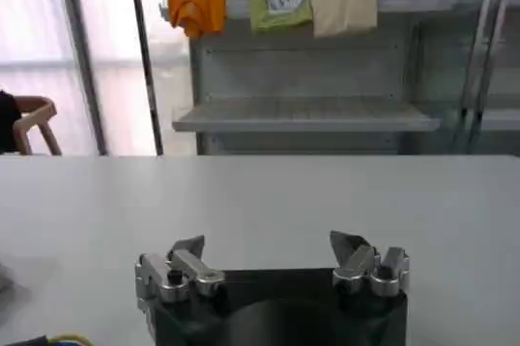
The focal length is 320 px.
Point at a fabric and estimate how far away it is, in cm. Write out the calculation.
Pixel: (345, 8)
Endpoints: (313, 13), (376, 13)
Size in the image = 376 - 313 = 63 px
Actual size ~ 18.5 cm
Distance from the camera = focal length * actual size / size in the image = 320 * 18.5 / 63 = 94.0 cm
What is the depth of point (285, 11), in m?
0.951
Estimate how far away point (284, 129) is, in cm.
107.7
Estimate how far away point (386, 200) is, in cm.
40.7
